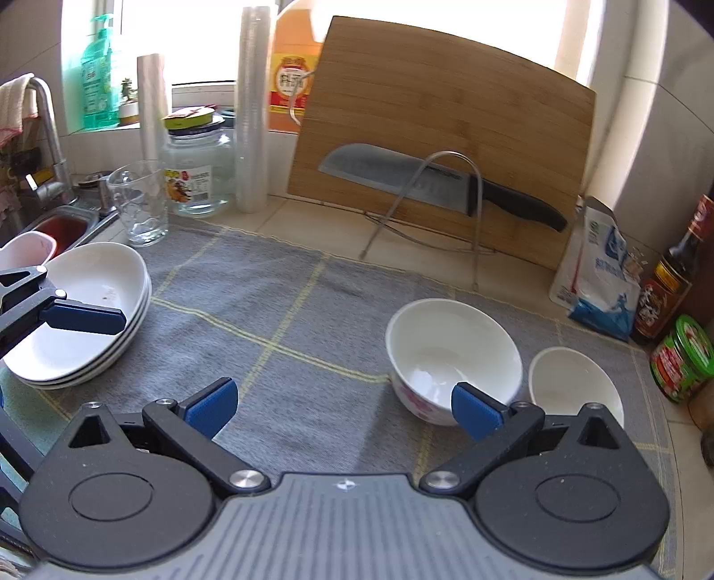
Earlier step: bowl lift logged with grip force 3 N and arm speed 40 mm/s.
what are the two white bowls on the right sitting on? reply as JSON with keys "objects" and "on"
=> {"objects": "two white bowls", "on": "grey cloth with yellow lines"}
how far away is the surface at (274, 346) from the camera in this shot
=> 0.294 m
Tell me the distance from the viewpoint to the knife at (424, 183).
=> 0.352 m
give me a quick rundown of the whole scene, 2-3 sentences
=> It's a kitchen counter by a bright window, with a grey cloth with yellow lines spread over it and white bowls on top. A wooden cutting board stands at the back with a black-handled knife in front of it, and there's a sink on the left. Bottles, a jar and food packages sit around the edges, and the gripper's blue-tipped fingers are in the foreground.
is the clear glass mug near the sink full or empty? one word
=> Empty
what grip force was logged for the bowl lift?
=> The logged grip force was 3 N.
